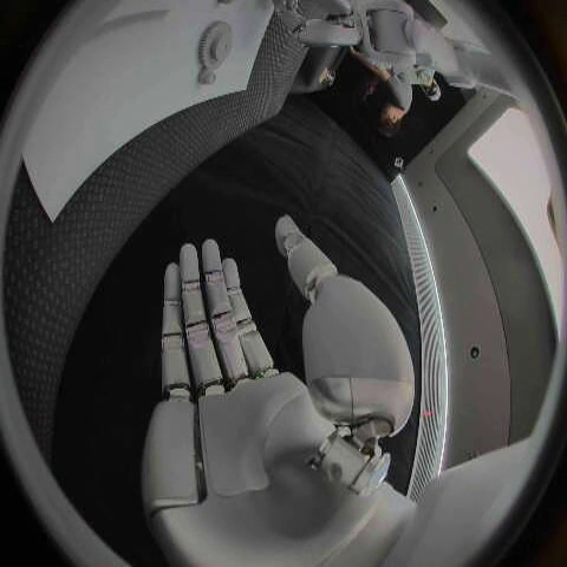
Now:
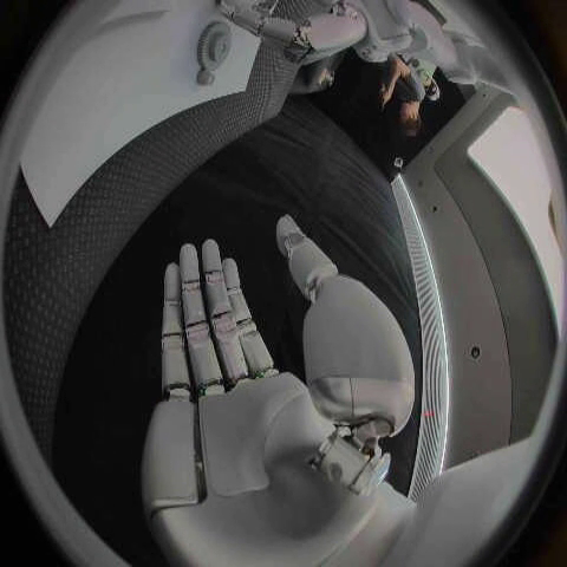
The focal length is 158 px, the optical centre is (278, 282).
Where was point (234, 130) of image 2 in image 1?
[235, 129]
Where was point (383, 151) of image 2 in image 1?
[383, 151]
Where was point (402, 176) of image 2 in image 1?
[402, 176]
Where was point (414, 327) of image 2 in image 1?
[413, 328]
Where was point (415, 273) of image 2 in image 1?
[415, 274]
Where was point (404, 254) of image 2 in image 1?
[404, 254]
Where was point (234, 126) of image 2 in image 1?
[235, 125]
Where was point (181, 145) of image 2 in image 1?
[182, 144]
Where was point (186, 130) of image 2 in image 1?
[186, 128]
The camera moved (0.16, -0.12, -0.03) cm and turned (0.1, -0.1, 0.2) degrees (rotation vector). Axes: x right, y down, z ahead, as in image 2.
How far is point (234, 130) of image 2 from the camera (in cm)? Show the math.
In image 1: (235, 129)
Lens distortion: too large to triangulate
Depth ≈ 32.2 cm
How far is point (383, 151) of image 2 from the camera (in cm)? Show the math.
In image 1: (383, 151)
Lens distortion: too large to triangulate
Depth ≈ 201.6 cm
